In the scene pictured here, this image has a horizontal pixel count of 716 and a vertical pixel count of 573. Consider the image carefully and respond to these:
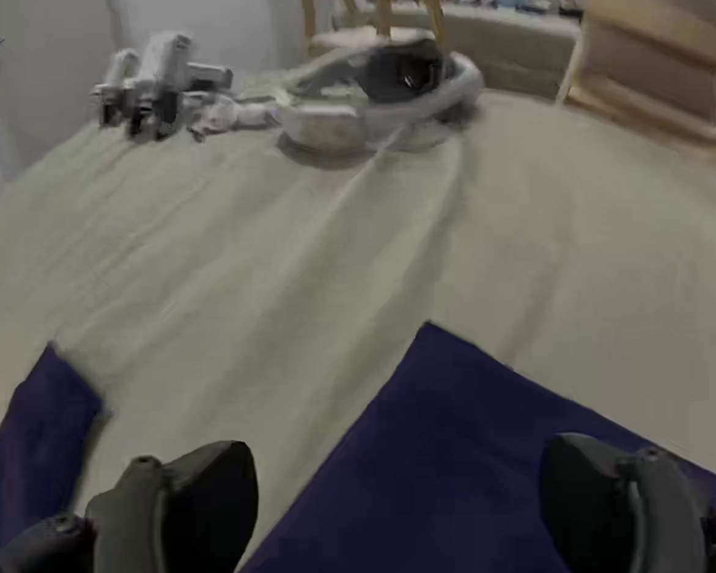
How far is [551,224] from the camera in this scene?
25.8cm

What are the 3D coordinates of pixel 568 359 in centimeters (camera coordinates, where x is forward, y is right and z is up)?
(17.9, 12.4, -4.4)

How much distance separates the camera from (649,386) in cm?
15.6

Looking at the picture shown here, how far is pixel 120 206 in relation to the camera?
35.6 cm

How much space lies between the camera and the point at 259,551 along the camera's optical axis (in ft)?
0.426

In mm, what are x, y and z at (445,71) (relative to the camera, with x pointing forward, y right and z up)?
(370, 103, 269)

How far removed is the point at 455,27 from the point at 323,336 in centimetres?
163.8

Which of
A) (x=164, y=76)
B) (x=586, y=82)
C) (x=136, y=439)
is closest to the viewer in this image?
(x=136, y=439)

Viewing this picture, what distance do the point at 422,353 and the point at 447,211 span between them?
5.36 inches

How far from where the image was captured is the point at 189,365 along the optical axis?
20.4 cm

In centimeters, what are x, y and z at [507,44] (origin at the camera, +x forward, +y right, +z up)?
(117.5, 61.9, 105.6)

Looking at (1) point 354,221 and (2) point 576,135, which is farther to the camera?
(2) point 576,135

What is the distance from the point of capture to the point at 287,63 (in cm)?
237.3

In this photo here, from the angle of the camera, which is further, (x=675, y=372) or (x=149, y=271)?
(x=149, y=271)

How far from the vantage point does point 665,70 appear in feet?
1.609

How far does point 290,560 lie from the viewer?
127mm

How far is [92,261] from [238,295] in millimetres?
200

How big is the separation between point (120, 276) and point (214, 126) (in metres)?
0.297

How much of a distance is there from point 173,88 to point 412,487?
67.0 centimetres

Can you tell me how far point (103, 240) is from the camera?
1.030 feet

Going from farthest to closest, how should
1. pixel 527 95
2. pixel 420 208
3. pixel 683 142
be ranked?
1. pixel 527 95
2. pixel 683 142
3. pixel 420 208

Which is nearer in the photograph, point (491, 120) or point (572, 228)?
point (572, 228)

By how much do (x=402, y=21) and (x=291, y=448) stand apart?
1756mm
